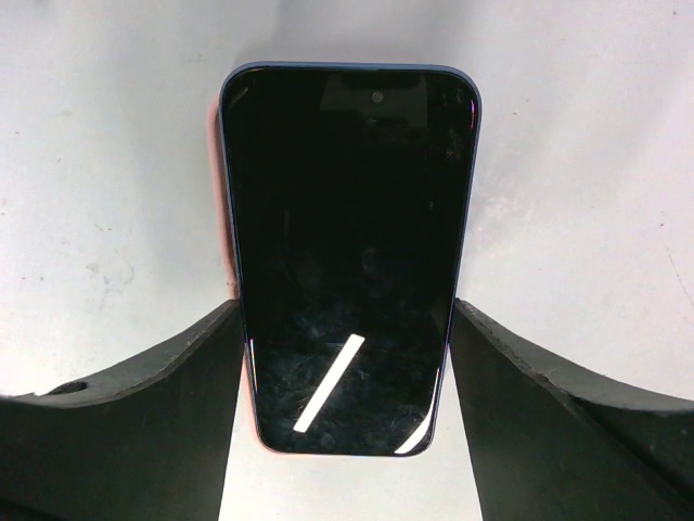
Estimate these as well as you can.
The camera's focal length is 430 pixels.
With a tolerance of 3.6 cm, is the gripper pointed at the phone at <350, 157>?
Answer: no
How much approach distance remains between the fingertips and the phone at <350, 157>?
Answer: Around 2.2 cm to go.
